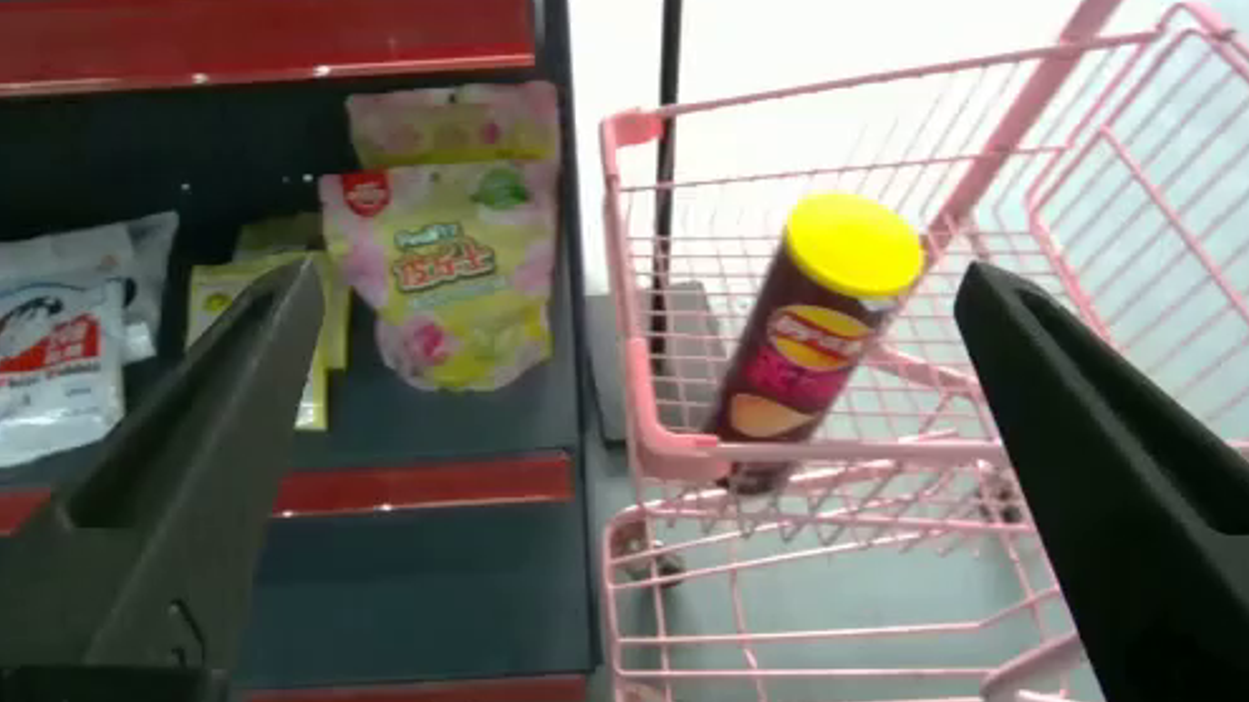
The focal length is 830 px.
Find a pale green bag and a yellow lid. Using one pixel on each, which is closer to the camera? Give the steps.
Pale green bag: pixel (437, 228), depth ≈ 62.6 cm
Yellow lid: pixel (856, 246), depth ≈ 39.9 cm
Depths: 39.9 < 62.6
Closer to the camera: yellow lid
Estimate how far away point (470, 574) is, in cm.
101.9
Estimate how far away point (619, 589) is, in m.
1.008
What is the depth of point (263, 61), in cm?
37.2
